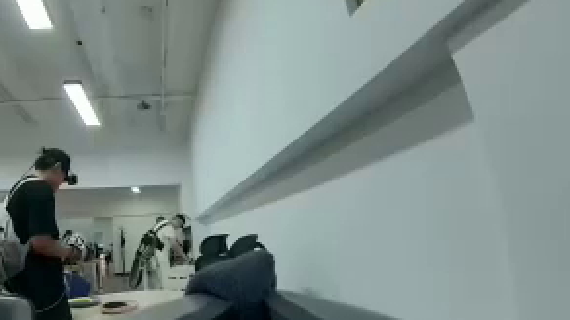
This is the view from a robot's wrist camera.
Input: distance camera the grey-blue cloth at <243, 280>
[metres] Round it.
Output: ~0.10 metres.
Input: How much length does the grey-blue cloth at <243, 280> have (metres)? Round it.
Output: ~0.03 metres.
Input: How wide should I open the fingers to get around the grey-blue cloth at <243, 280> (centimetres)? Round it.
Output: ~2 centimetres.
